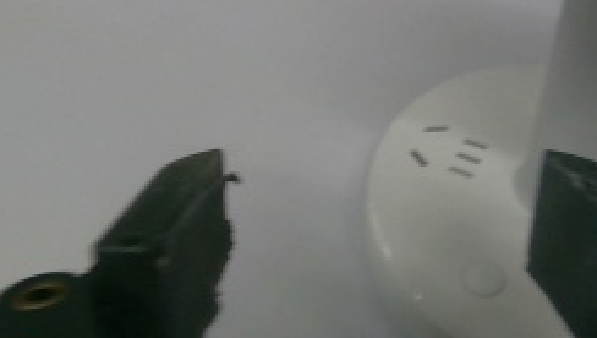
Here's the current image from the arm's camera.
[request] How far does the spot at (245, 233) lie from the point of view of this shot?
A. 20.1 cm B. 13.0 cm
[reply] A
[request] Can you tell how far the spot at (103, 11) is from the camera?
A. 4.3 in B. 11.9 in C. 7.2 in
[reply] B
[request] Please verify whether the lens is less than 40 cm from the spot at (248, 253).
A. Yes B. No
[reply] A
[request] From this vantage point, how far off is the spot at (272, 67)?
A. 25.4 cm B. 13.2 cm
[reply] A
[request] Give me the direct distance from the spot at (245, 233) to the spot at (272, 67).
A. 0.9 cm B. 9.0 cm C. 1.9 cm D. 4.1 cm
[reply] B
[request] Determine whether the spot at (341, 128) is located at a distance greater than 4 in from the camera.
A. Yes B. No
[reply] A
